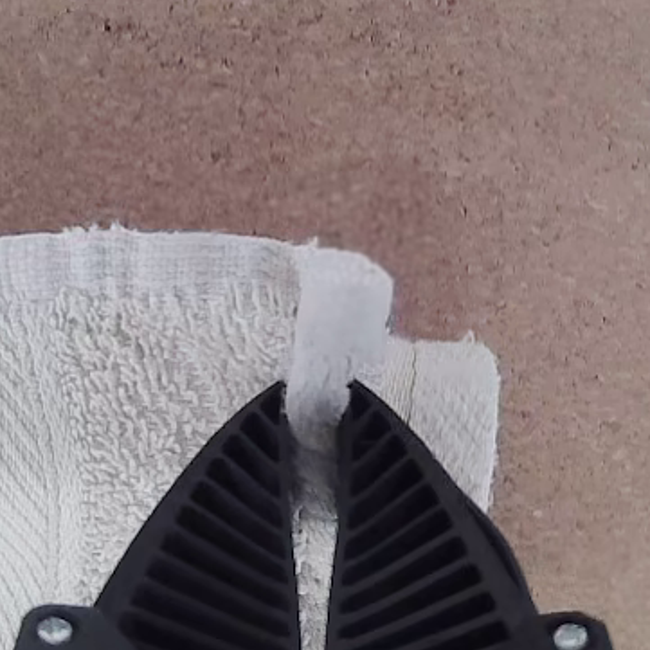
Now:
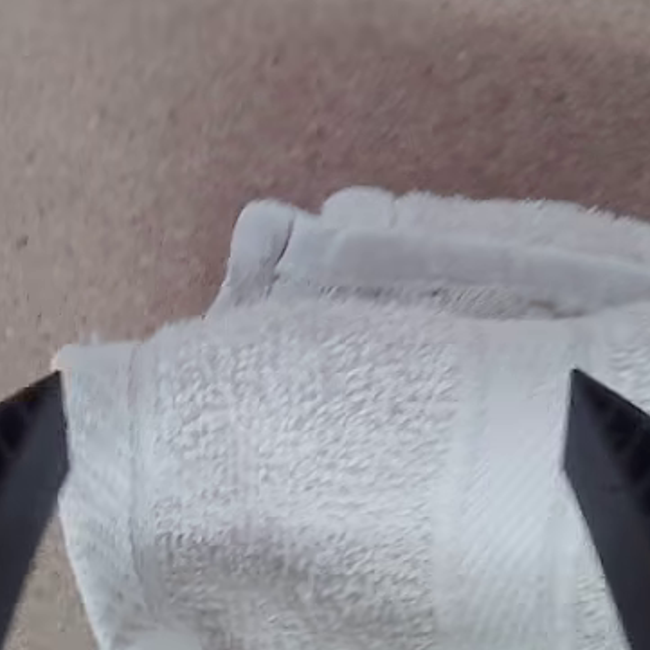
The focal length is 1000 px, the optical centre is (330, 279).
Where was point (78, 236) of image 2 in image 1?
out of view
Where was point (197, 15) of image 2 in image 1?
out of view
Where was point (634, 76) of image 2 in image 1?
out of view
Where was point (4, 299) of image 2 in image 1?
out of view
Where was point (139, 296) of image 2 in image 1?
out of view
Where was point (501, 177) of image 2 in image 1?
out of view
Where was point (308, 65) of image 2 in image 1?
out of view
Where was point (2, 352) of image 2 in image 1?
out of view
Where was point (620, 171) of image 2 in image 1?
out of view
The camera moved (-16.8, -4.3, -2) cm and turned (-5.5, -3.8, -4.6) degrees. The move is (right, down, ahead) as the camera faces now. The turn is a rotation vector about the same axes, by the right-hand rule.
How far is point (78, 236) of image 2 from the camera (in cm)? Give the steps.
In image 1: out of view, so can't triangulate
Depth ≈ 20.7 cm
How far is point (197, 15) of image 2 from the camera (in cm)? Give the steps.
In image 1: out of view, so can't triangulate
Depth ≈ 20.7 cm
